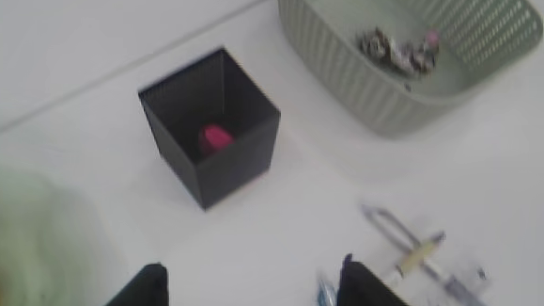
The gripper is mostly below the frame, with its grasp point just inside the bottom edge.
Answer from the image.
**Along the approach direction, how far must the gripper still advance to reach the grey pen?**
Approximately 212mm.

**State whether the grey pen appears left or right of the gripper.**
Right.

